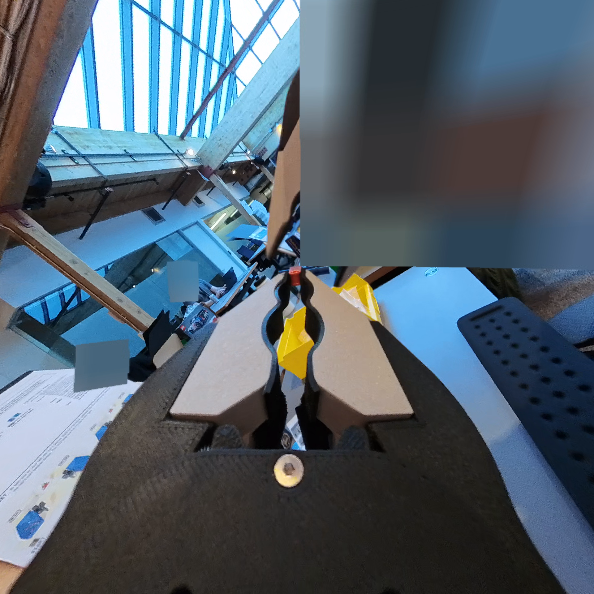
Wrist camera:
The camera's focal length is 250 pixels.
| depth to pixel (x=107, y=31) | 3.99m |
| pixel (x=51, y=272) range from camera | 3.75m |
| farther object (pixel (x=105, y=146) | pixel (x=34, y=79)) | Pixel (x=105, y=146) |
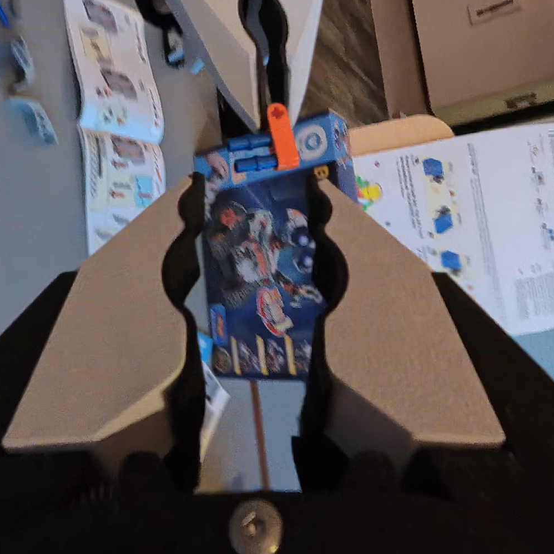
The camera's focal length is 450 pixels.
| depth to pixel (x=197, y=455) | 0.58m |
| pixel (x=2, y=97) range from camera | 0.40m |
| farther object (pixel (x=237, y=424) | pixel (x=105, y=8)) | Pixel (x=237, y=424) |
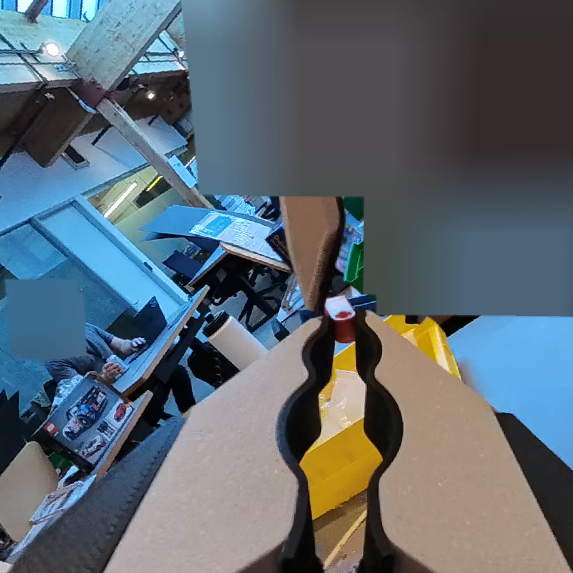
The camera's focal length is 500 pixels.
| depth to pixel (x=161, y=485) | 0.08m |
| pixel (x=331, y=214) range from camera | 0.14m |
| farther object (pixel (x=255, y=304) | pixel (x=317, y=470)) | Pixel (x=255, y=304) |
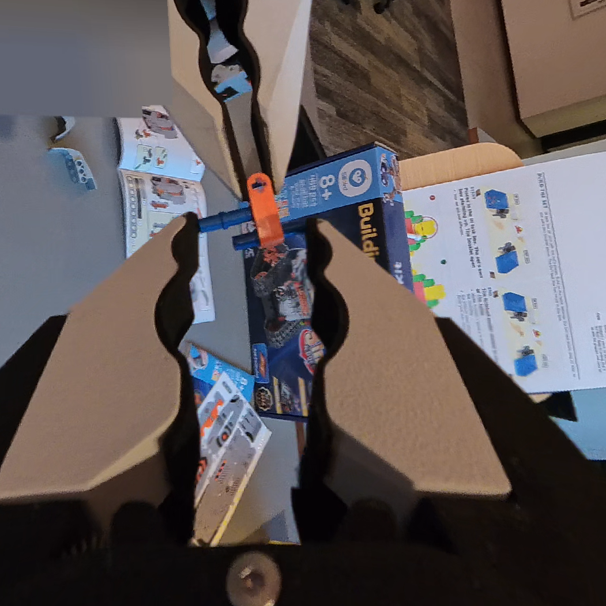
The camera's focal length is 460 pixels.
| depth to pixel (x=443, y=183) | 0.62m |
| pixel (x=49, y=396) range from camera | 0.07m |
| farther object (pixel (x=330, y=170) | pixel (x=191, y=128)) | Pixel (x=330, y=170) |
